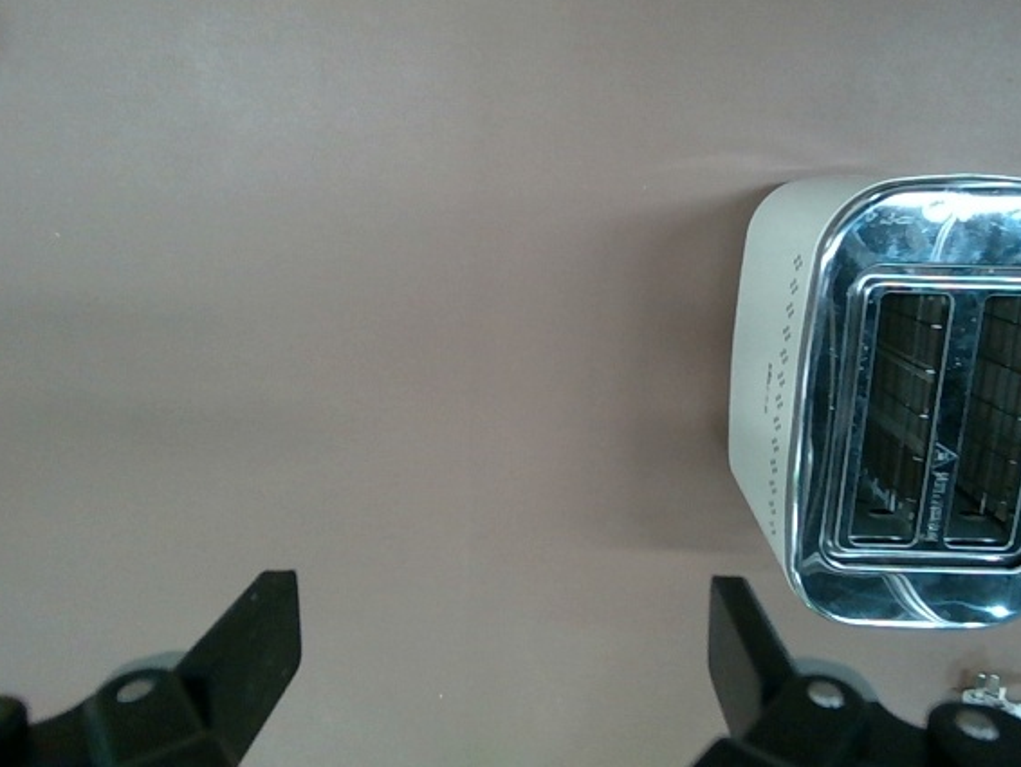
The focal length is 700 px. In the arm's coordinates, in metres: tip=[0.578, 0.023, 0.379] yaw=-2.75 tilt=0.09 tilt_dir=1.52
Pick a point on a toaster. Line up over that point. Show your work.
Toaster: at (922, 332)
Going straight down, the gripper lands at: (556, 317)
Error right in the picture ≈ 0.196 m
Error up in the picture ≈ 0.020 m, after correcting for the viewing angle (in raw pixels, the point is below the landing spot)
Picture right, in the arm's axes = (cos(yaw), sin(yaw)) = (cos(-2.75), sin(-2.75)) = (-0.924, -0.382)
Picture up, in the arm's axes = (-sin(yaw), cos(yaw)) = (0.382, -0.924)
Move = error right × picture right + error up × picture up = 0.196 × (-0.924, -0.382) + 0.020 × (0.382, -0.924) = (-0.173, -0.093) m
Target = tip + move = (0.578, 0.023) + (-0.173, -0.093) = (0.405, -0.070) m
Length of the move = √((-0.173)² + (-0.093)²) = 0.196 m
Lined up before the move (within 0.02 m)? 0.196 ≥ 0.02, so no
